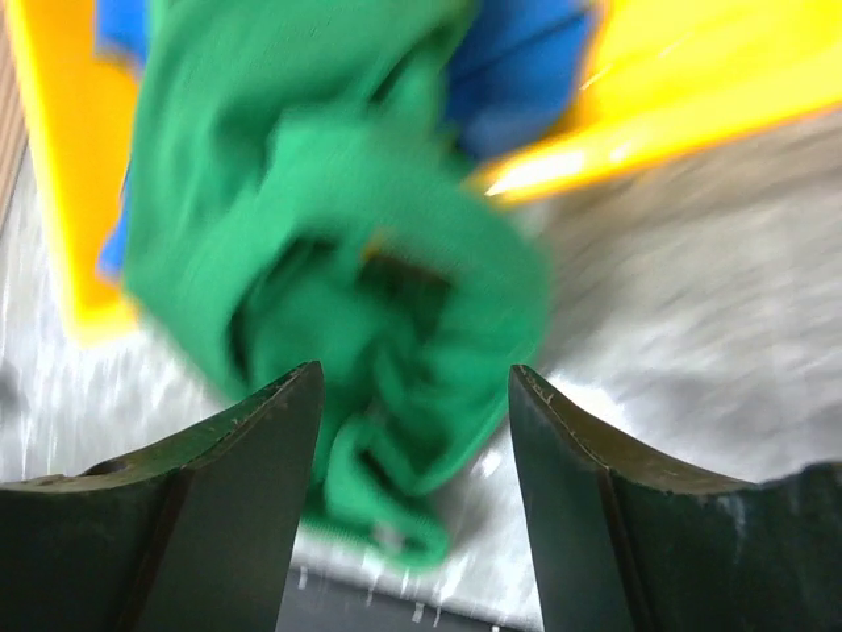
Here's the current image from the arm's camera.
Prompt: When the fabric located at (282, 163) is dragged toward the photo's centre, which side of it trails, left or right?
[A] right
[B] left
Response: [B] left

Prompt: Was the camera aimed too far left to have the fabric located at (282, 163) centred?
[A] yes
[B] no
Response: [B] no

